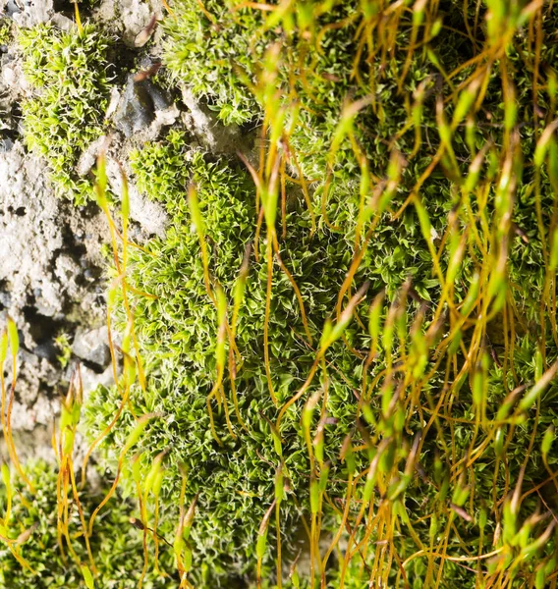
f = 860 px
1. How much does the moss clump @ <194, 356> measure along its longest side? Tell me briefly.
3.0 centimetres, roughly.
2. How wide should I open the fingers to get around the moss clump @ <194, 356>? Tell me briefly.
1.9 centimetres
3. Where along the depth axis is the dense moss mat @ <65, 100>, counting from the camera? Tell me briefly.
5.9 centimetres, roughly.
4. width of the dense moss mat @ <65, 100>? Tell me briefly.
About 0.6 centimetres.
